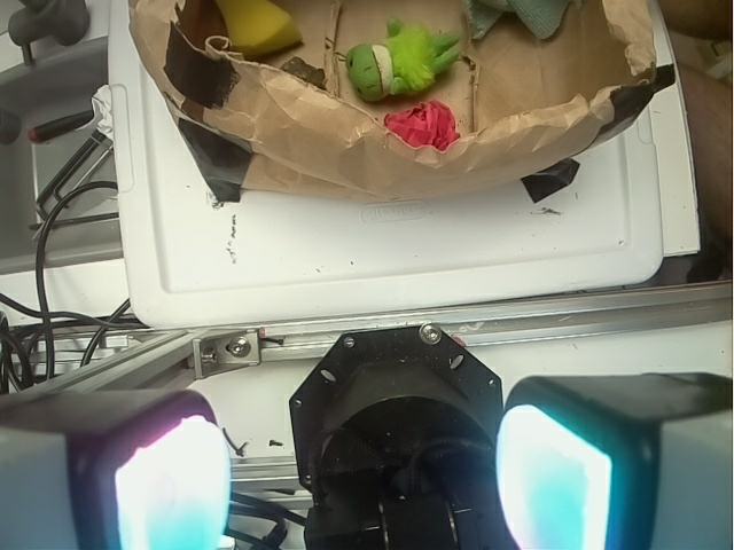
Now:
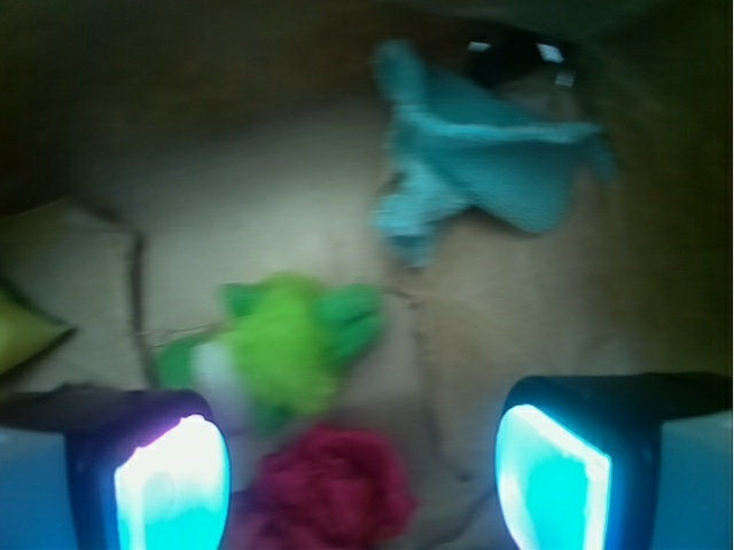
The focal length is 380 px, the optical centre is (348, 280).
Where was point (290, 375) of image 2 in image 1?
[412, 61]
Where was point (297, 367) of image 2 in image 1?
[416, 58]
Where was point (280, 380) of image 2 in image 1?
[407, 62]
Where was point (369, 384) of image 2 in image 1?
[442, 97]
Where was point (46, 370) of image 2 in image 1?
[288, 56]
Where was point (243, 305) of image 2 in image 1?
[398, 29]
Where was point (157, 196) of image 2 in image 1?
out of view
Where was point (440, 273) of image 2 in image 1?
[490, 56]
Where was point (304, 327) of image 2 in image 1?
[422, 43]
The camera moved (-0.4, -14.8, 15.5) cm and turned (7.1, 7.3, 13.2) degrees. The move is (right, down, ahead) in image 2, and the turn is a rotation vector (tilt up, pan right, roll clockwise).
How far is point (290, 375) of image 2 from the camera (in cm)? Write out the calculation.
Same point in image 1: (412, 61)
Lens distortion: small
With the camera's turn undone = (412, 61) rotated by (-7.1, -7.3, -13.2) degrees = (318, 118)
Parallax in y = 118 − 375 = -257 px
Pixels from centre = 118 − 280 = -162 px
Depth = (focal length × move down − pixels from centre × move ahead) ÷ parallax = (380 × (-14.8) − (-162) × 15.5) ÷ (-257) = (-5624 − (-2511)) ÷ (-257) = -3113 ÷ (-257) = 12.1 cm
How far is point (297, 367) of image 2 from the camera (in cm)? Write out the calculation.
Same point in image 1: (416, 58)
Lens distortion: small
With the camera's turn undone = (416, 58) rotated by (-7.1, -7.3, -13.2) degrees = (321, 115)
Parallax in y = 115 − 367 = -252 px
Pixels from centre = 115 − 280 = -165 px
Depth = (focal length × move down − pixels from centre × move ahead) ÷ parallax = (380 × (-14.8) − (-165) × 15.5) ÷ (-252) = (-5624 − (-2557.5)) ÷ (-252) = -3066.5 ÷ (-252) = 12.2 cm
